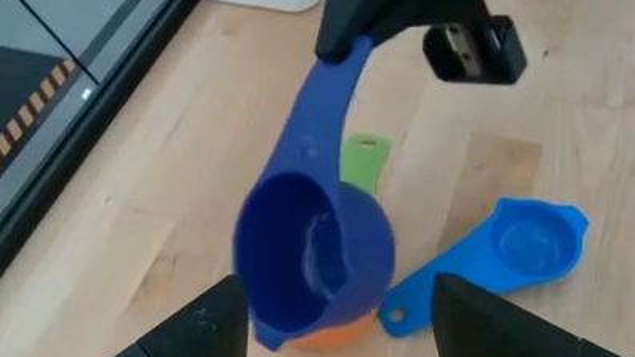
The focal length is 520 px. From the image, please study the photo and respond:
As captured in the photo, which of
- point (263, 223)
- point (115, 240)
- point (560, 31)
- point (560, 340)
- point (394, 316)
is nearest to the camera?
point (560, 340)

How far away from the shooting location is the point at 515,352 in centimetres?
7.2

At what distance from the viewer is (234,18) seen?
513 millimetres

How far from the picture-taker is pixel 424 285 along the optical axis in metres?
0.315

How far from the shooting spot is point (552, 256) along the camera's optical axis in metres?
0.315

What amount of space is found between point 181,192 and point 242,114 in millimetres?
86

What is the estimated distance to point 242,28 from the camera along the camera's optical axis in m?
0.503

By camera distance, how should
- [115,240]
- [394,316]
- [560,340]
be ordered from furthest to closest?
1. [115,240]
2. [394,316]
3. [560,340]

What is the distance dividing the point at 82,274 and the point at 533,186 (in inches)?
12.97

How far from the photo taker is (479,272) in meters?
0.308

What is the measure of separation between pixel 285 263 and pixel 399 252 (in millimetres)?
96

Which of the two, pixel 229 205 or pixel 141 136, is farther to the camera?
pixel 141 136

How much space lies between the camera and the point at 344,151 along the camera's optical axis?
0.401 m

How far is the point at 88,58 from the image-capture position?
6.362 feet

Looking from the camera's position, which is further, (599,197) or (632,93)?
(632,93)

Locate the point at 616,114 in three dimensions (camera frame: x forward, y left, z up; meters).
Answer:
(0.380, -0.215, 0.046)

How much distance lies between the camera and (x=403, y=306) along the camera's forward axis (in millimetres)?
315

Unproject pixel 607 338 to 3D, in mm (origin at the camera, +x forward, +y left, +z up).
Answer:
(295, -165, -92)

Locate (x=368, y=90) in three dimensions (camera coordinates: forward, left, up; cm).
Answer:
(43.2, -4.1, 7.2)

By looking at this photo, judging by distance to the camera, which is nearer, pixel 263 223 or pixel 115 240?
pixel 263 223

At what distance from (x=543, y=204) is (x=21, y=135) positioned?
1938 mm

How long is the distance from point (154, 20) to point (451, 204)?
332 millimetres

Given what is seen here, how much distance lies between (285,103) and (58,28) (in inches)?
79.22
